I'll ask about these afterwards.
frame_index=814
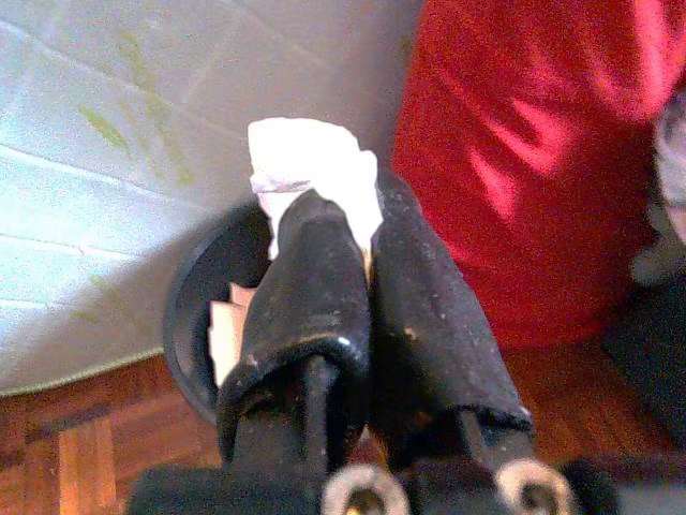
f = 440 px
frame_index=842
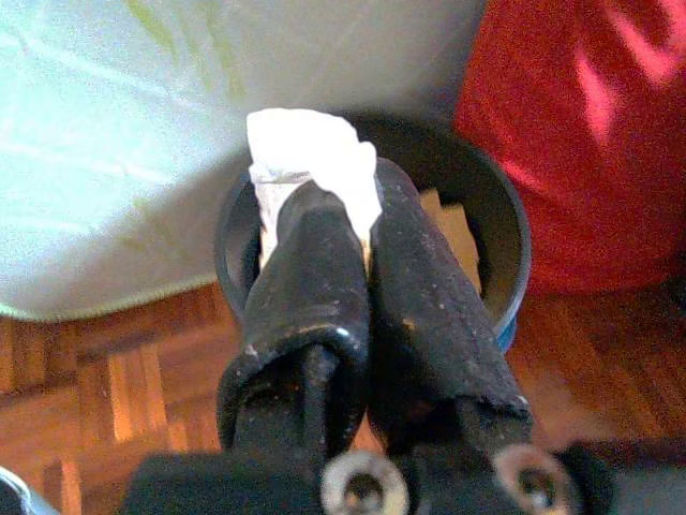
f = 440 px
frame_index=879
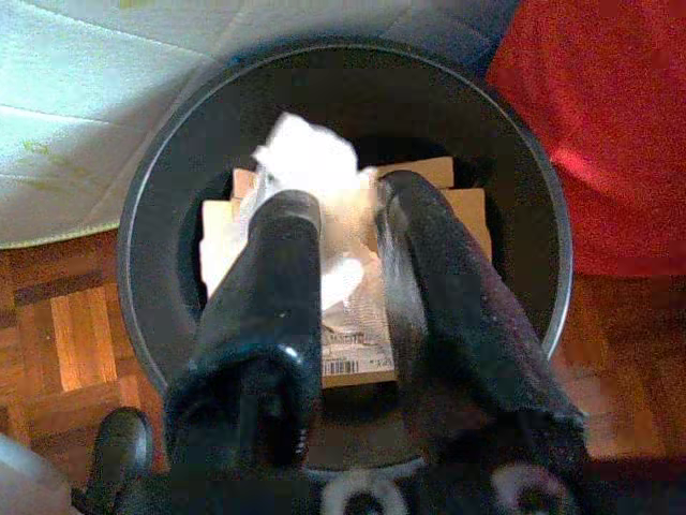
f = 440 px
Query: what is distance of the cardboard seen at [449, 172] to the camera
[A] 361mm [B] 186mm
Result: A
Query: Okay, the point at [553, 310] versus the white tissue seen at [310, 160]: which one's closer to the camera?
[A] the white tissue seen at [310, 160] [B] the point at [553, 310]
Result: A
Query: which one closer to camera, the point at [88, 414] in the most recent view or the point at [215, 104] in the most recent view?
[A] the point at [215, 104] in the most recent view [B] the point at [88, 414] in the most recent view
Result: A
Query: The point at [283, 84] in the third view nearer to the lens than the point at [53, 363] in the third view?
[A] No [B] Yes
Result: B
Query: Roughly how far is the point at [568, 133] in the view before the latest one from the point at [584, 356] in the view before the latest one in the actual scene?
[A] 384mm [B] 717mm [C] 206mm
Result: A
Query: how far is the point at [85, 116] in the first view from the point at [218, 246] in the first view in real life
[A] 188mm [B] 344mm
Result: A
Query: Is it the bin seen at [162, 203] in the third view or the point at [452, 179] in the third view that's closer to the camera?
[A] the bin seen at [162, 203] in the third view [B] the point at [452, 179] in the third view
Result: A
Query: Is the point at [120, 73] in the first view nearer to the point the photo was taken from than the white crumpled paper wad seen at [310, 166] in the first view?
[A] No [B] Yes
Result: A
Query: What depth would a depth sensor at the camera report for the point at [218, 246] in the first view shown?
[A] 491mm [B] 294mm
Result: A
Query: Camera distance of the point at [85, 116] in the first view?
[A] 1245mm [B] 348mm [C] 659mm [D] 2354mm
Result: B
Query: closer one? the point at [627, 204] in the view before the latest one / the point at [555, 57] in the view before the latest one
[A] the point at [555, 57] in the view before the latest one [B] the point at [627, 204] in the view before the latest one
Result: A
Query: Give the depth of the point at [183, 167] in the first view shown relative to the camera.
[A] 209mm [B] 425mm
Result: B
